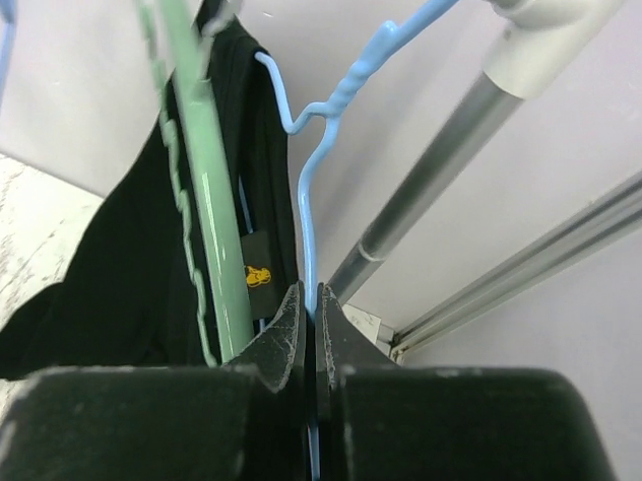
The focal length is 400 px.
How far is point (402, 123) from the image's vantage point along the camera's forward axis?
0.369 meters

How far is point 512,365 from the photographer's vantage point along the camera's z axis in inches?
16.55

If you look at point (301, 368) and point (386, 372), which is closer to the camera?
point (386, 372)

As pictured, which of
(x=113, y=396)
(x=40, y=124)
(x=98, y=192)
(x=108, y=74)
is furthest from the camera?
(x=98, y=192)

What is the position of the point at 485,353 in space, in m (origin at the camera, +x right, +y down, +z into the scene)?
(0.195, 0.135, 0.470)

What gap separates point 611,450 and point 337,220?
340mm

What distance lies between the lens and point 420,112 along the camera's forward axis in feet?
1.166

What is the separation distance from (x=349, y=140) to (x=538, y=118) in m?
0.169

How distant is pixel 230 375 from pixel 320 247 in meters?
0.528

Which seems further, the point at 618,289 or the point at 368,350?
the point at 618,289

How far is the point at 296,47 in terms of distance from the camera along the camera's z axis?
0.346m

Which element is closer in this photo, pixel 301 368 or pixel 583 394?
pixel 301 368

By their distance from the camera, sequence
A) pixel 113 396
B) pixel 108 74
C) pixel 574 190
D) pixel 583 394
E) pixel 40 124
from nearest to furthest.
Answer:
pixel 113 396 → pixel 583 394 → pixel 574 190 → pixel 108 74 → pixel 40 124

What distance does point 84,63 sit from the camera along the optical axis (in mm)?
436

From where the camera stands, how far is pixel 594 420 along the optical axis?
1.005 feet

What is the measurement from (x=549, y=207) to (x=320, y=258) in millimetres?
303

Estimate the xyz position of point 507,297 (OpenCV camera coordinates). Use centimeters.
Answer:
(22.2, 6.8, 47.3)

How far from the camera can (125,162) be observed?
1.818ft

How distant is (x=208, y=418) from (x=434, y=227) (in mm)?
463

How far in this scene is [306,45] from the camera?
1.122 ft

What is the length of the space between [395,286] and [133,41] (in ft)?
1.476

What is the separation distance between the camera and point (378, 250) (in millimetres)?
242

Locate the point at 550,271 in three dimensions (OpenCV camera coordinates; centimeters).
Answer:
(24.4, 3.3, 42.1)
